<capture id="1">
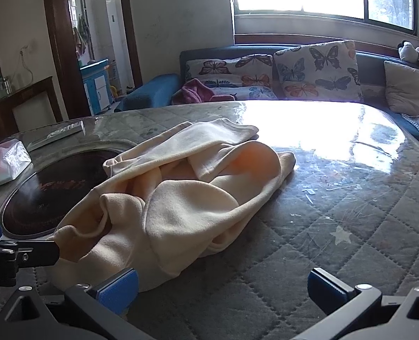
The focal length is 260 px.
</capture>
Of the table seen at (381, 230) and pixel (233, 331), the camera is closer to pixel (233, 331).
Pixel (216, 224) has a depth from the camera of 0.6 ft.
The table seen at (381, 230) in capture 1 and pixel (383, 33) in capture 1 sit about 9.3 ft from each other.
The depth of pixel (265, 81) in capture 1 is 5.5 ft.
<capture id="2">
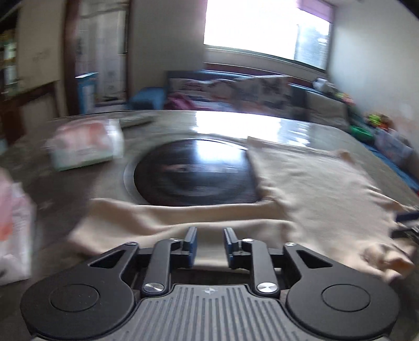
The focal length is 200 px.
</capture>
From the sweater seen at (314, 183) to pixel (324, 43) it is 11.0 ft.
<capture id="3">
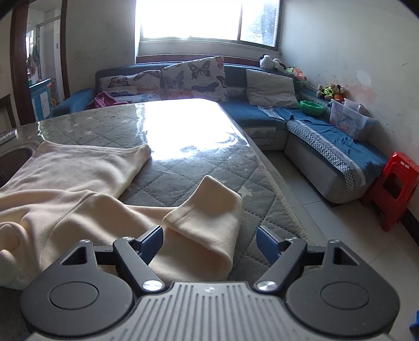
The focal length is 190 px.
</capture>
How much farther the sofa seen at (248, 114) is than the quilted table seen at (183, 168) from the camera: 4.0 ft.
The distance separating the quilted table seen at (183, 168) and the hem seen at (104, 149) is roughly 0.5 ft.
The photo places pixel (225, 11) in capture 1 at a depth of 5.6 ft.
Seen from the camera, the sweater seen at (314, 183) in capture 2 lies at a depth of 1.0 ft.
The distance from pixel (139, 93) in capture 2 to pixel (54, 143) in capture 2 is 4.3 ft.
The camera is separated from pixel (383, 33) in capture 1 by 6.5 ft.
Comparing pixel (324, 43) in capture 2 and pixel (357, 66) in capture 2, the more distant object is pixel (324, 43) in capture 2.
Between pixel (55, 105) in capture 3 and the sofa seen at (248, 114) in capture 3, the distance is 12.1 ft.
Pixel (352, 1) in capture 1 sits 6.6 ft from the camera.
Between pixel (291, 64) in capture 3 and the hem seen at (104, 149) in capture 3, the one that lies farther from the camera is pixel (291, 64) in capture 3.
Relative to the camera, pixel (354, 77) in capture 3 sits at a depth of 4.3 ft.
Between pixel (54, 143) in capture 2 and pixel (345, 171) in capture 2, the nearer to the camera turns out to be pixel (54, 143) in capture 2.
